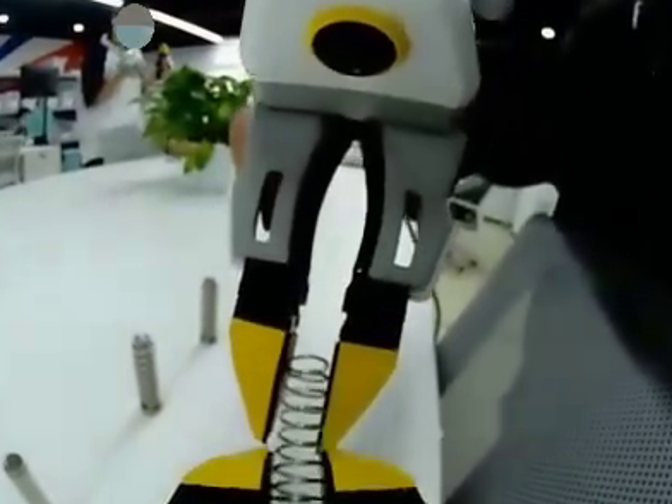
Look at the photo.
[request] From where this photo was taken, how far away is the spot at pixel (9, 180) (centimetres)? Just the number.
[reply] 191.2
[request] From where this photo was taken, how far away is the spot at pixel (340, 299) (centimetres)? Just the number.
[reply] 42.2
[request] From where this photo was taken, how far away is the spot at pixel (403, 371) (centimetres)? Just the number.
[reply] 30.7
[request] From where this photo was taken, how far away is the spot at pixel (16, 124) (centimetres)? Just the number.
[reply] 243.8
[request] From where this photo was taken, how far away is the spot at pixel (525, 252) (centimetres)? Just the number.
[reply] 28.7
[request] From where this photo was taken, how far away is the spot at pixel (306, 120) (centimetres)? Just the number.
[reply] 13.0
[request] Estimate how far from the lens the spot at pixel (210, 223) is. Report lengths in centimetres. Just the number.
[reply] 64.0
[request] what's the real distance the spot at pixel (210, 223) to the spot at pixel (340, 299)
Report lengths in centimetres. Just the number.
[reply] 33.9
